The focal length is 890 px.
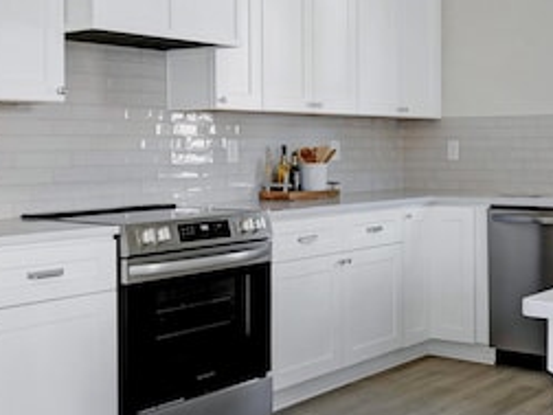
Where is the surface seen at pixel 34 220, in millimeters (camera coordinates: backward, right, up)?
(-3456, -878, -43)

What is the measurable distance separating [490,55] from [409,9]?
56 centimetres

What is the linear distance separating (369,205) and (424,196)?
2.48 feet

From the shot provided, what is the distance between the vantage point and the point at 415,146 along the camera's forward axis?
5.57 metres

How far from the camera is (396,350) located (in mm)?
4638

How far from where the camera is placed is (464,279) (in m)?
4.64

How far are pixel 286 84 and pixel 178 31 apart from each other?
2.87ft

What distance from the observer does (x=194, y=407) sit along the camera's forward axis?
11.3 ft

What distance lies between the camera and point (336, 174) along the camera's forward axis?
5172 mm

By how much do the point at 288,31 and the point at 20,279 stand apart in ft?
6.40

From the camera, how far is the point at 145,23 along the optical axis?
3513 millimetres

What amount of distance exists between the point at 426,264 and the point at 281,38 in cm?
144

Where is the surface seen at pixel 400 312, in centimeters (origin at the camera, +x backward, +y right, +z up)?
(-459, 64, -54)

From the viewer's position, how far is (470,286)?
4.62 m

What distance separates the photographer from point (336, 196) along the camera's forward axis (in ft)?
15.7

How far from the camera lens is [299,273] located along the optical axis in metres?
4.00

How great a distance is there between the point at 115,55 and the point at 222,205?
91 centimetres

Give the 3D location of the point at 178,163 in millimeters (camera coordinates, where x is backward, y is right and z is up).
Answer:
(-4289, -446, 210)
